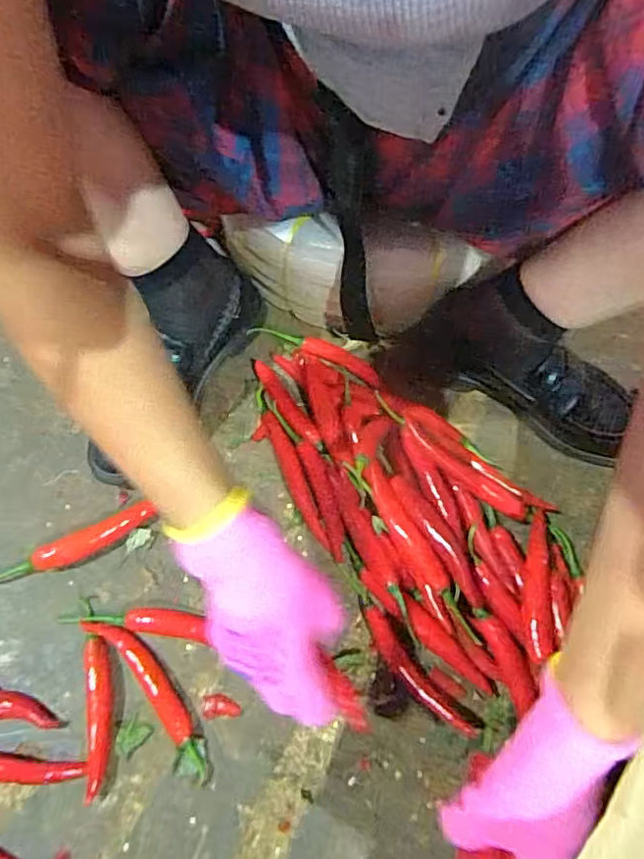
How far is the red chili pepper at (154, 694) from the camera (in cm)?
47.4
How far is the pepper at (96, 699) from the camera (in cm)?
47.5
